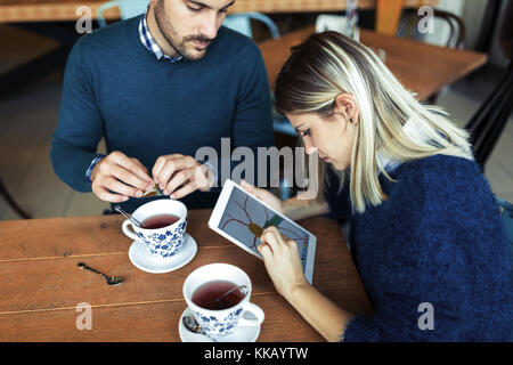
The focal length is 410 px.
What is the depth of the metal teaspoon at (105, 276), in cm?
95.1
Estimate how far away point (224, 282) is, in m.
0.780
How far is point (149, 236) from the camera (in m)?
0.970
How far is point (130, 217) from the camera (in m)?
0.968
